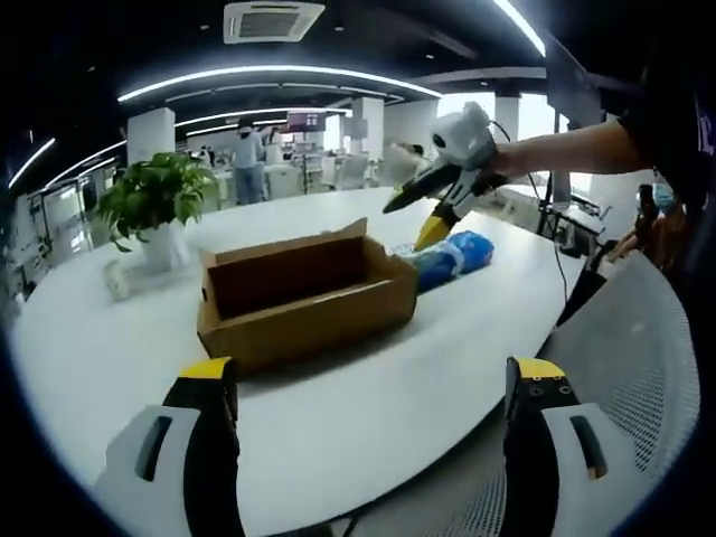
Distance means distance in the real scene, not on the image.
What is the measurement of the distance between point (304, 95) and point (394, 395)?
685.0 cm

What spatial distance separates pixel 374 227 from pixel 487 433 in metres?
0.638

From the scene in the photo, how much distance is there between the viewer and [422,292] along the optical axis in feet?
1.416

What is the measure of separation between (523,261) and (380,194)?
33.04 inches

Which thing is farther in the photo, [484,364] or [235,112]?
[235,112]

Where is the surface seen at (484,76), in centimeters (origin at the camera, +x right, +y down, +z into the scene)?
(228.1, -358.2, 318.4)

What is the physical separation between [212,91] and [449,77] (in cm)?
506.1

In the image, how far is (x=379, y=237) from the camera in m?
0.668

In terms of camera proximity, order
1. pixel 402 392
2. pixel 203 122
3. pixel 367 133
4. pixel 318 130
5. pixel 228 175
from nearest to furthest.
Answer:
pixel 402 392
pixel 228 175
pixel 318 130
pixel 367 133
pixel 203 122

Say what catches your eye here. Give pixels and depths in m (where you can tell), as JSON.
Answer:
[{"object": "grey mesh chair", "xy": [627, 370]}, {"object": "long white oval table", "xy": [370, 403], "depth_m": 0.231}, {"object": "white pot", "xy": [165, 247], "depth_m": 0.436}]

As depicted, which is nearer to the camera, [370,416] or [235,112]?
[370,416]

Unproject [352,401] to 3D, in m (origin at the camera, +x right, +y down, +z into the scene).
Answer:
(-0.018, 0.160, 0.233)

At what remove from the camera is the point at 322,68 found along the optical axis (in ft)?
11.183

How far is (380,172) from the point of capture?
3.064 metres

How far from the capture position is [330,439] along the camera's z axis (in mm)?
188

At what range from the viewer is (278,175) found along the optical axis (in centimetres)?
294.0

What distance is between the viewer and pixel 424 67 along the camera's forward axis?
146.18 inches

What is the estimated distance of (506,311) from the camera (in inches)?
14.73
